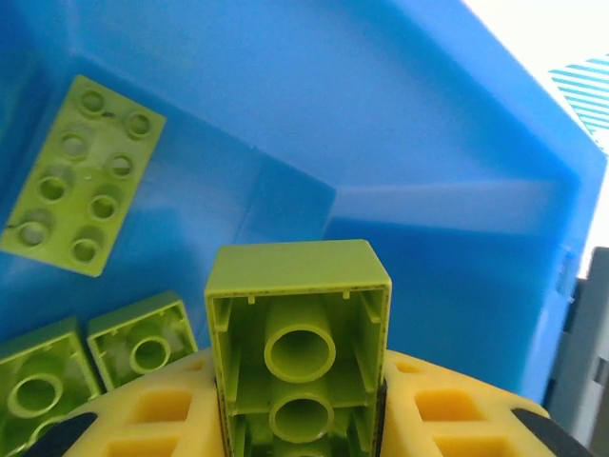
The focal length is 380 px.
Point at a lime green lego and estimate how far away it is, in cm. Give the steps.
Pixel: (70, 208)
Opposite edges: (47, 262), (123, 96)
Size in the image = sqrt((123 - 47)**2 + (262 - 96)**2) = 183 px
Physical size ~ 6.3 cm
Distance = focal length * physical size / size in the image = 380 * 6.3 / 183 = 13.1 cm
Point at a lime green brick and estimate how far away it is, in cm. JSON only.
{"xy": [143, 337], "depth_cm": 13.2}
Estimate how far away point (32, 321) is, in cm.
13.2
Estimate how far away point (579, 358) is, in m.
0.103
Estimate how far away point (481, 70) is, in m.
0.084
